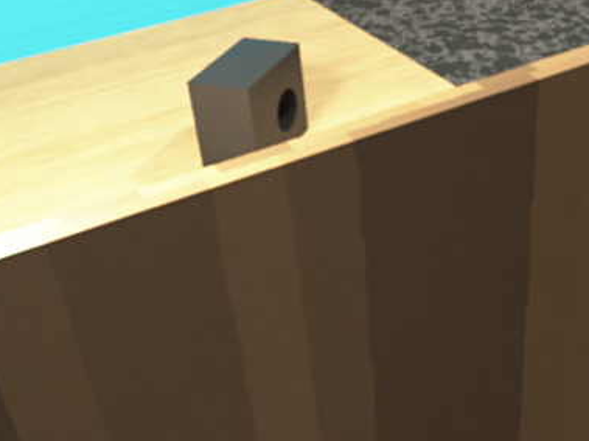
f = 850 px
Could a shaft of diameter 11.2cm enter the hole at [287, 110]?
no
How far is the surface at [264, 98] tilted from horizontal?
90°
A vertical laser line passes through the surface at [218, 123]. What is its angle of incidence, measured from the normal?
90°
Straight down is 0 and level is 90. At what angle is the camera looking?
56°
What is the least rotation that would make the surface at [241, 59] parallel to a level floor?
0°
